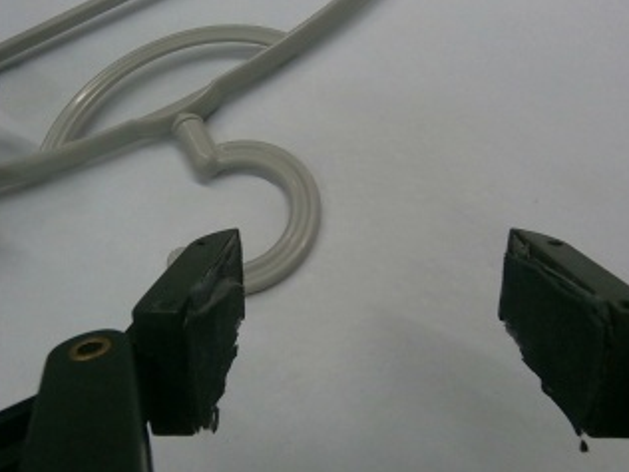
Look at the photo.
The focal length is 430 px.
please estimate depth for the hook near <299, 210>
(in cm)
Approx. 17 cm
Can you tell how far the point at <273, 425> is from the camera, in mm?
Approx. 141 mm
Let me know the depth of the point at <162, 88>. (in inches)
Approx. 8 in
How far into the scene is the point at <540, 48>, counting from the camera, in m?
Approx. 0.19 m
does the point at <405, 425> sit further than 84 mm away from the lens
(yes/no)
Yes
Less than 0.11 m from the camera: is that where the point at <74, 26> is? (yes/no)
No
